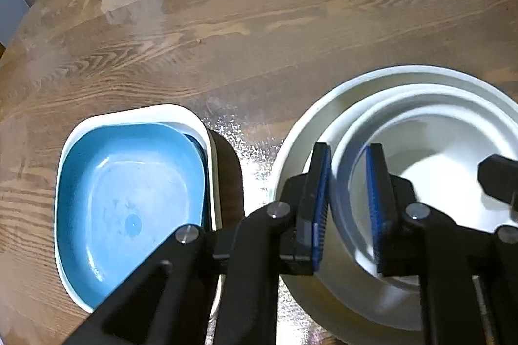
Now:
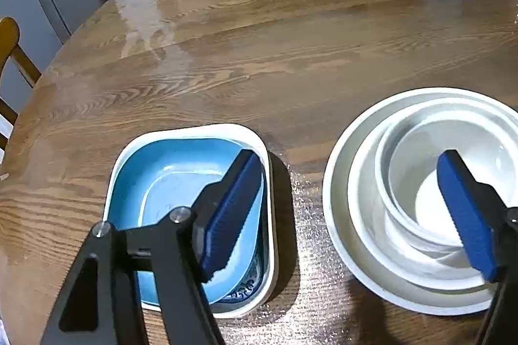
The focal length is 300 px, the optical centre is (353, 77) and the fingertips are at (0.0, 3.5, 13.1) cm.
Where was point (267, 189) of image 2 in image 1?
[209, 181]
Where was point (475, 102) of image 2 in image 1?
[458, 91]
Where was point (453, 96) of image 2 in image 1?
[432, 81]
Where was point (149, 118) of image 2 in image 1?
[98, 94]
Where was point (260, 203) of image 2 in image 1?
[203, 199]
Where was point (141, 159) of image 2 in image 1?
[84, 148]
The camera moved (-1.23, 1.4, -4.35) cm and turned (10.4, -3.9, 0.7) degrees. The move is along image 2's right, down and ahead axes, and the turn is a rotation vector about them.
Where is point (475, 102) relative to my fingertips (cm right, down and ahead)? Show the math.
Same point in image 1: (458, 91)
Lens distortion: small
Corrected for the turn = (458, 91) rotated by (-10.4, 3.9, -0.7) degrees = (485, 146)
Parallax in y = 146 - 102 = 44 px
Pixels from centre = 146 - 77 = 69 px
Depth = (focal length * move down - pixels from centre * move ahead) / parallax = (300 * 1.4 - 69 * (-4.35)) / 44 = (420 - (-300.15)) / 44 = 720.15 / 44 = 16.4 cm
Right of the camera ≈ 7.1 cm
Down from the camera ≈ 1.5 cm
Offset = (right, down, depth) - fingertips = (7.1, 1.5, 16.4) - (0.0, 3.5, 13.1) = (7.1, -2.0, 3.3) cm
Between the fingers? no
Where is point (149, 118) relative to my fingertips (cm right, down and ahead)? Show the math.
Same point in image 1: (98, 94)
Lens distortion: too large to triangulate
Depth ≈ 26.0 cm
Right of the camera ≈ -21.5 cm
Down from the camera ≈ 4.3 cm
Offset = (right, down, depth) - fingertips = (-21.5, 4.3, 26.0) - (0.0, 3.5, 13.1) = (-21.5, 0.8, 12.9) cm
Between the fingers? no
